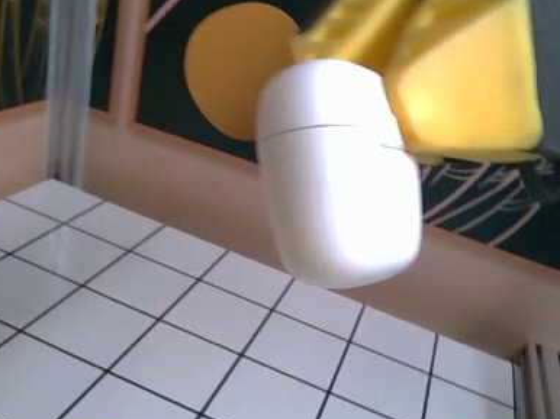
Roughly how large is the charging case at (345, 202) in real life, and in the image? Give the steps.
True span ≈ 4.3 cm
Edges: (317, 61), (362, 284)
Span in the image = √((362 - 317)² + (284 - 61)²) = 227 px
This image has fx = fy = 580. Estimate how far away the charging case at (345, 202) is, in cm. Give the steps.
Distance = focal length · true span / span in the image = 580 · 4.3 / 227 = 11.0 cm
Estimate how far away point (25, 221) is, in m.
0.735
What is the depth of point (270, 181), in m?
0.109
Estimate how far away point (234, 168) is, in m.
0.817
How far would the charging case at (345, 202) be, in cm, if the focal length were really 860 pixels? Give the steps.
Distance = focal length · true span / span in the image = 860 · 4.3 / 227 = 16.3 cm
